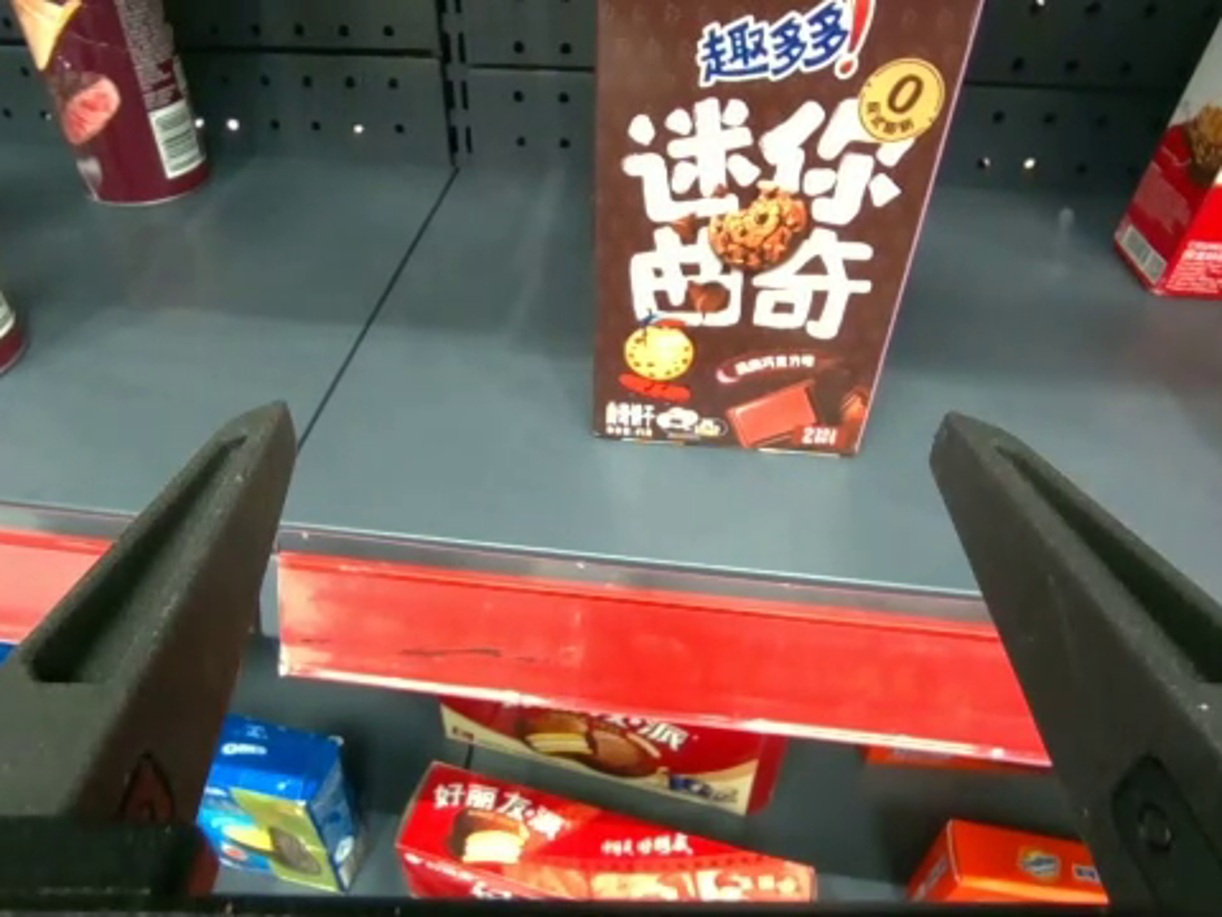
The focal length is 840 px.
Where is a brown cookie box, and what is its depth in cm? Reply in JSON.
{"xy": [785, 217], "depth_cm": 21.8}
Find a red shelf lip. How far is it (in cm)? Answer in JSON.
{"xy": [772, 648], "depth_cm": 23.2}
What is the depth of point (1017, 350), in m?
0.315
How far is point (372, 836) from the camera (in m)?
0.575
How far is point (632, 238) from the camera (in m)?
0.228
